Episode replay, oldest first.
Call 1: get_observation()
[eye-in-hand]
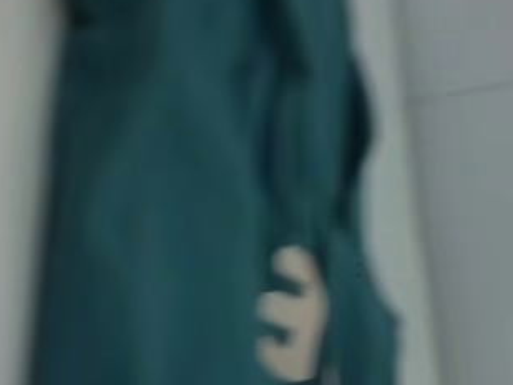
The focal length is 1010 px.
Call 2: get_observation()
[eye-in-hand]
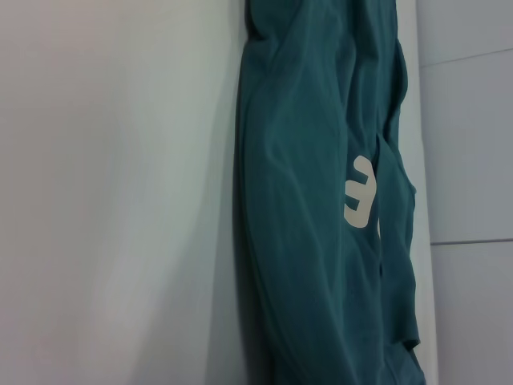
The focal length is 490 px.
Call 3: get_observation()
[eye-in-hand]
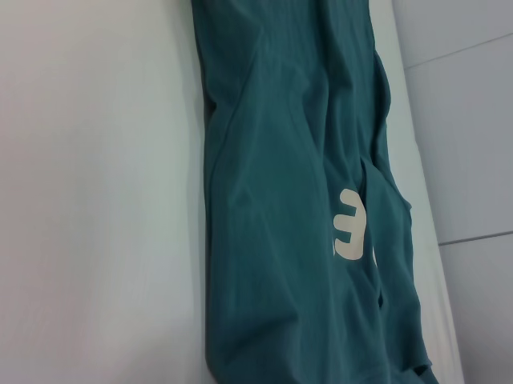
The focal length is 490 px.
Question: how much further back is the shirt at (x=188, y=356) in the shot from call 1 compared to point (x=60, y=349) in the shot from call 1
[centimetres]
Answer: By about 5.7 cm.

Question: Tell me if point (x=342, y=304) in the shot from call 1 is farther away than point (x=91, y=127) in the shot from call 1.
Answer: Yes.

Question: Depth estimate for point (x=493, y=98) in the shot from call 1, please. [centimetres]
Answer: 111.8 cm from the camera.

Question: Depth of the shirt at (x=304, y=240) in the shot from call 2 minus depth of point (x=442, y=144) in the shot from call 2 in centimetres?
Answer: Around -75.6 cm, I think.

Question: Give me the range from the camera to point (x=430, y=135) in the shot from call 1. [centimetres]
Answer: The depth is 112.1 cm.

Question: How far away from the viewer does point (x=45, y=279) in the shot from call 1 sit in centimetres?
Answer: Somewhere near 23.8 cm.

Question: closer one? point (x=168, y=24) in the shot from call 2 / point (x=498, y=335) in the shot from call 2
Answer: Should be point (x=168, y=24) in the shot from call 2.

